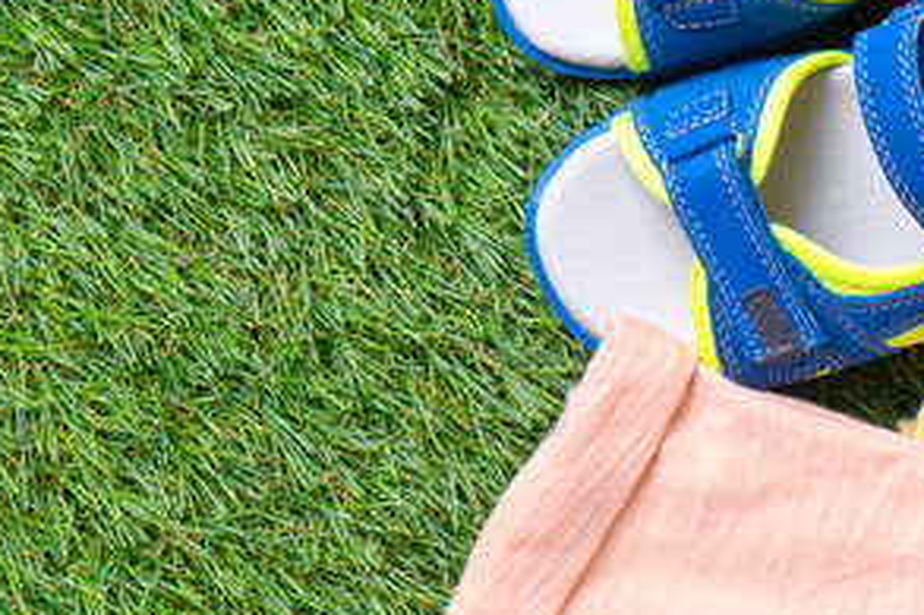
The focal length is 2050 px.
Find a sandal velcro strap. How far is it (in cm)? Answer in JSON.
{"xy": [733, 228], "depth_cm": 49.3}
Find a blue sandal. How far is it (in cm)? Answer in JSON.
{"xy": [919, 162], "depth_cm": 47.3}
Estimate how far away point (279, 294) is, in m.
0.528
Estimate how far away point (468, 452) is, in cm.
53.0
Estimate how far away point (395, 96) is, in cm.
52.9
